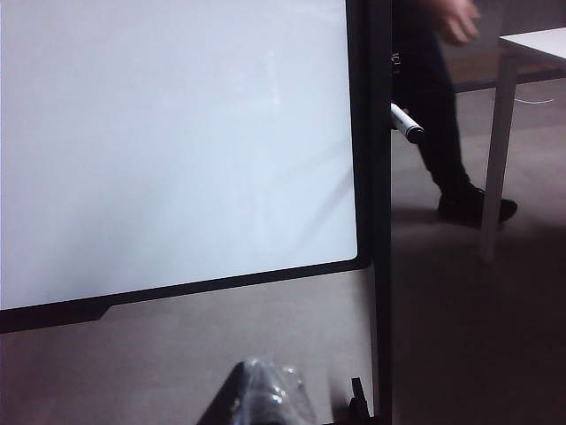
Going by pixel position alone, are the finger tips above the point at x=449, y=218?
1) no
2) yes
1
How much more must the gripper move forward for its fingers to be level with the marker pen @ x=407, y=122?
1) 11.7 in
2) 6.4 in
1
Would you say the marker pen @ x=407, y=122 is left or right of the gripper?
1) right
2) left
1
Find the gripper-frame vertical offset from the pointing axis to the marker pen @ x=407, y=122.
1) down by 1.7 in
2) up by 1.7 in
1
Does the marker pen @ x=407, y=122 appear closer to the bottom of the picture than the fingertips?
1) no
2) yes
1
